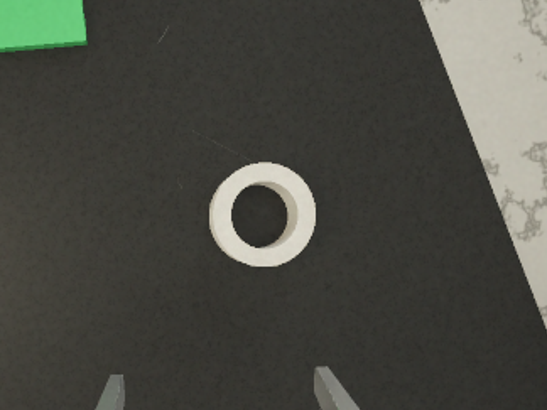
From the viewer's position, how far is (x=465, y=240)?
28.0cm

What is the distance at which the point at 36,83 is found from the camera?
23.5 cm

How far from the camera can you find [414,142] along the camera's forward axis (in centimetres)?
27.7

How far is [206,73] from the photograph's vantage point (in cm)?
25.4

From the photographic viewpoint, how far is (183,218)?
0.25 meters

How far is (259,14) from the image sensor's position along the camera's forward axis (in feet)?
0.86

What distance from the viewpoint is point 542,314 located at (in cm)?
29.0

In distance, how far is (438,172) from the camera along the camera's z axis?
0.916 feet
